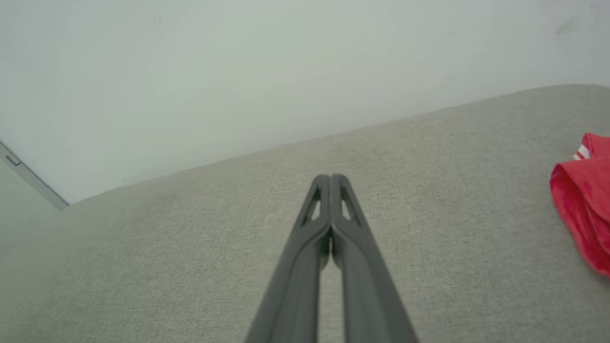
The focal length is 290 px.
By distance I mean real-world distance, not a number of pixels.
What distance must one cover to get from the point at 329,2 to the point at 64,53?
60.6 cm

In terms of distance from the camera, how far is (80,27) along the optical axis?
0.62 m

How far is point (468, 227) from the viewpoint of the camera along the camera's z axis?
0.24 metres

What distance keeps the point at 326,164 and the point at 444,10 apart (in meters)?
0.38

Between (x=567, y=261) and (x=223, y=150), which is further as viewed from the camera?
(x=223, y=150)

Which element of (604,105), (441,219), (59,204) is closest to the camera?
(441,219)

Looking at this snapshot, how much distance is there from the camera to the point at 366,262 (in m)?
0.07

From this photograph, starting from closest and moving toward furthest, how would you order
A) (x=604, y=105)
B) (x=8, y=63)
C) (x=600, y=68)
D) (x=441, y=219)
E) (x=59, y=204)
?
(x=441, y=219) < (x=604, y=105) < (x=600, y=68) < (x=8, y=63) < (x=59, y=204)

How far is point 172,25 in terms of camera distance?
1.924ft

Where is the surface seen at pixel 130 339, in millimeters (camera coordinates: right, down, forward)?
(-169, 162, 284)

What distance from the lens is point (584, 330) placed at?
0.536 feet

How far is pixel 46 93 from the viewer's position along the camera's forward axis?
2.408 ft

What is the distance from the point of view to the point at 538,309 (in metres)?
0.18

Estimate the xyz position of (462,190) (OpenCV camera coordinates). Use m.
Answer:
(0.160, 0.019, 0.280)

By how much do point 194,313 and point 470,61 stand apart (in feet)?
2.03

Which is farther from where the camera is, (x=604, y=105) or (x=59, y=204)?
(x=59, y=204)

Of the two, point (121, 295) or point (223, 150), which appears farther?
point (223, 150)

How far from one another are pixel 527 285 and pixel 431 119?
278 millimetres

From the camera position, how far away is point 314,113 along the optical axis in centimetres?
65.0

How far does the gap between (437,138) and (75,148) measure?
940 millimetres

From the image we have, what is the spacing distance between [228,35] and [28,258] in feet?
1.77

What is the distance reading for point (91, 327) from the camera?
0.31 meters

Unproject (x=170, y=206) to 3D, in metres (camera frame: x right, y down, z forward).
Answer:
(-0.210, 0.055, 0.462)
